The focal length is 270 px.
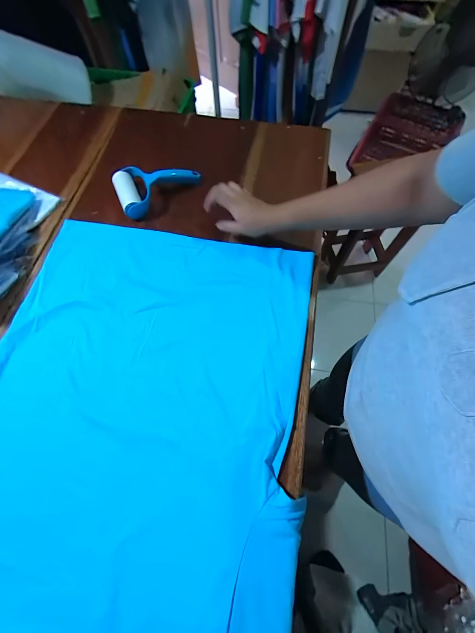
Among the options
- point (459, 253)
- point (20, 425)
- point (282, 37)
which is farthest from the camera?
point (282, 37)

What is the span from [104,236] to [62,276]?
0.12 m

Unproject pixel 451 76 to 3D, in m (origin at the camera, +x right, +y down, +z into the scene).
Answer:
(1.182, -1.322, 1.471)

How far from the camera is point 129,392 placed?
0.44 m

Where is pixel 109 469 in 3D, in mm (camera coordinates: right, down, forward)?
(-188, 225, 392)

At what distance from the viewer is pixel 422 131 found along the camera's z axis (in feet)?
5.21

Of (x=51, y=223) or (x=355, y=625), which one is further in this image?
(x=355, y=625)

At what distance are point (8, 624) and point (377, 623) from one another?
1008 mm

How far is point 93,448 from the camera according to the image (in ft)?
1.31

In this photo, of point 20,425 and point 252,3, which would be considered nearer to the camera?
point 20,425

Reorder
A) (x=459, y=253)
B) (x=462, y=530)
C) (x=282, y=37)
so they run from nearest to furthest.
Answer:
(x=462, y=530) < (x=459, y=253) < (x=282, y=37)

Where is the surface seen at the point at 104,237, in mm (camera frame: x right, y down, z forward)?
(-278, -166, 558)

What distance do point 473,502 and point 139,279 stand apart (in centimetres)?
53.2

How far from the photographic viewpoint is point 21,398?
1.385 ft

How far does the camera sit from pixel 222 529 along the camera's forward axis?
1.202 ft

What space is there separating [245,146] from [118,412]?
727 millimetres

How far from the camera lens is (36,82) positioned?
0.97 m

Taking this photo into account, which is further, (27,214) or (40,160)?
(40,160)

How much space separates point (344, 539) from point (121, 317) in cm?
107.9

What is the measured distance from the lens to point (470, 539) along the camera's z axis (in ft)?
0.46

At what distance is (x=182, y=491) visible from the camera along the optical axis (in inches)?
15.17

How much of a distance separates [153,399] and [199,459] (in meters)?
0.12

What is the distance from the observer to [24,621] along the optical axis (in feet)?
1.06
